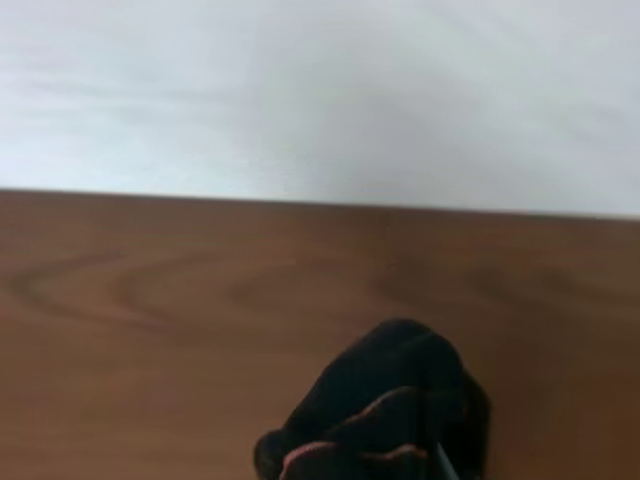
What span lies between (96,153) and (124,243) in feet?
0.29

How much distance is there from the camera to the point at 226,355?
1.995 feet

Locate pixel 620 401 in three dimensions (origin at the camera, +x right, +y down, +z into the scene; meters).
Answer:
(0.273, 0.147, 0.588)

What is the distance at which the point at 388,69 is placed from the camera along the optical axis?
0.54 m

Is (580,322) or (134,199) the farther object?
(134,199)

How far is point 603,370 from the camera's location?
60.5 cm

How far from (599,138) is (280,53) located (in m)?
0.30

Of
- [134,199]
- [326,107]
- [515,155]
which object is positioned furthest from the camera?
[134,199]

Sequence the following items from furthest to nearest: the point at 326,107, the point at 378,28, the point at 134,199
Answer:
the point at 134,199
the point at 326,107
the point at 378,28

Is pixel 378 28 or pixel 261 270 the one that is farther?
pixel 261 270

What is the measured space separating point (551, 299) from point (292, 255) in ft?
0.84

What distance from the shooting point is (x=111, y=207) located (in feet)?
2.27

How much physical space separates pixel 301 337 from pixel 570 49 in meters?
0.34

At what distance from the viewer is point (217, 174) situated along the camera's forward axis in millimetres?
666

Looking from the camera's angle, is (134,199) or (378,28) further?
(134,199)

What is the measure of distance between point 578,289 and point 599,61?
0.23 meters

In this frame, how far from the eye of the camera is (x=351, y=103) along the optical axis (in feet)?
1.89

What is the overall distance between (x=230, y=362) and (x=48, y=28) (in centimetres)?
30.2

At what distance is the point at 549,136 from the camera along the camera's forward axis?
59.9cm

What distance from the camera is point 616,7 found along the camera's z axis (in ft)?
1.57

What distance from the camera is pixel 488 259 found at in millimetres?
668

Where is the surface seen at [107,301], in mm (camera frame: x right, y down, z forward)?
(-190, 56, 634)

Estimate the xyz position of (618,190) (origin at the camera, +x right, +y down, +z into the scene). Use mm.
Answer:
(303, -50, 660)
